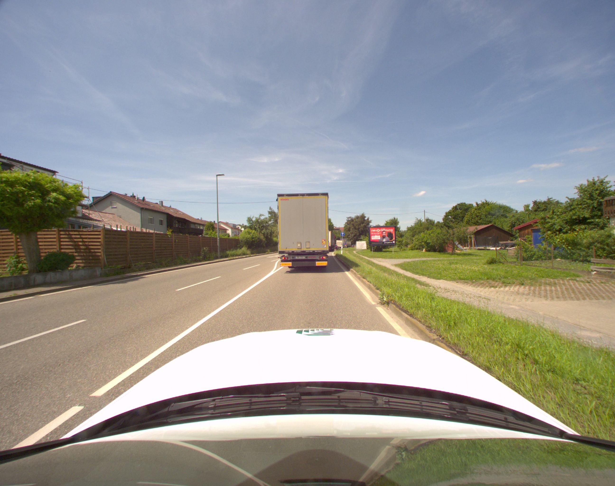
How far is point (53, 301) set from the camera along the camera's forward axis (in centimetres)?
640

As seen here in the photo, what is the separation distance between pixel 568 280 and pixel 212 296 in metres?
14.9

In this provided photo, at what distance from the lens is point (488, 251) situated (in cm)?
3372

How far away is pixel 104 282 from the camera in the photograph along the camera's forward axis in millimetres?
9360

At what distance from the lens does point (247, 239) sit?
2963 cm

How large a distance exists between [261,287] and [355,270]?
4.90 m

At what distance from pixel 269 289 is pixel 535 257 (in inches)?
820

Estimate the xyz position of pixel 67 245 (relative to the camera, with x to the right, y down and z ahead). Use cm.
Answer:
(-1122, 20, 1059)

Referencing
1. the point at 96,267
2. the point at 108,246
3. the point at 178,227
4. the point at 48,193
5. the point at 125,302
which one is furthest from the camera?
the point at 178,227

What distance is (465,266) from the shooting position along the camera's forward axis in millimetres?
15117

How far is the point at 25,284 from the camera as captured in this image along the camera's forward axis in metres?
8.00

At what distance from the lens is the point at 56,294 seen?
7305 mm

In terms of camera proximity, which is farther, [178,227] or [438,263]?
[178,227]

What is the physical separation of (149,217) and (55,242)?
32.7 meters

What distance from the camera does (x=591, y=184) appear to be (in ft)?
67.1

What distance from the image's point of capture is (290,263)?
11689 millimetres

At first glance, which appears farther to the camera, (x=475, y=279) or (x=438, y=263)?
(x=438, y=263)

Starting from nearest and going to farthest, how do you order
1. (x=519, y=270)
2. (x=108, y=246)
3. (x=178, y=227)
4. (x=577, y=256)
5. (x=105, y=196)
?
1. (x=108, y=246)
2. (x=519, y=270)
3. (x=577, y=256)
4. (x=105, y=196)
5. (x=178, y=227)

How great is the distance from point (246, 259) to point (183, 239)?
6.13 m

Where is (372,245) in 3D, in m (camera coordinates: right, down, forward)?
(8.78, 0.58, 33.36)

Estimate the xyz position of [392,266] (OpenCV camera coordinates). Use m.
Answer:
(6.13, 1.88, 17.51)

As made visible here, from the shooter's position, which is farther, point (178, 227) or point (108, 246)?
point (178, 227)

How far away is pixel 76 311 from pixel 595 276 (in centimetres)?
1982
